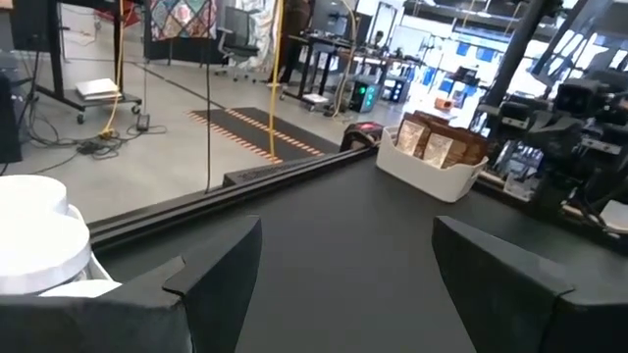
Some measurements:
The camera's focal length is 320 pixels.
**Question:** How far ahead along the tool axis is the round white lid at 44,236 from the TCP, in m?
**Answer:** 0.034 metres

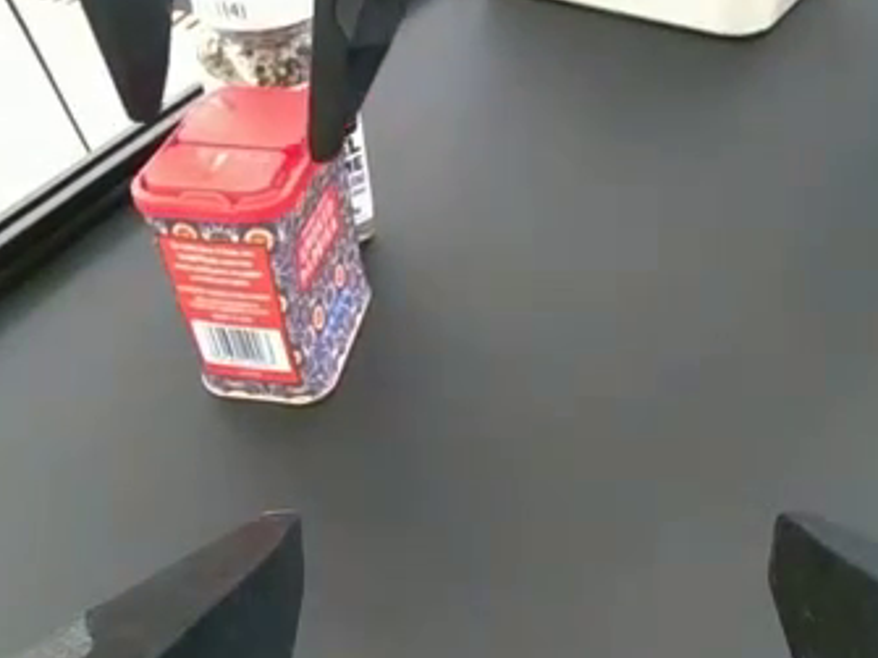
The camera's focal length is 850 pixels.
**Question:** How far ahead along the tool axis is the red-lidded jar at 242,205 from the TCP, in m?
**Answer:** 0.138 metres

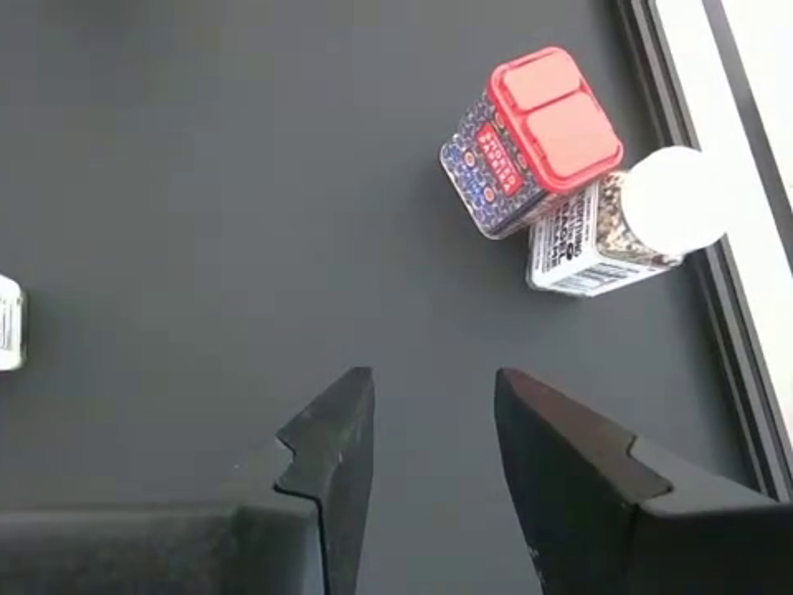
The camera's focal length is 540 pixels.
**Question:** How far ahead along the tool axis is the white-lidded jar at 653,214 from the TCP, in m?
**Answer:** 0.126 metres

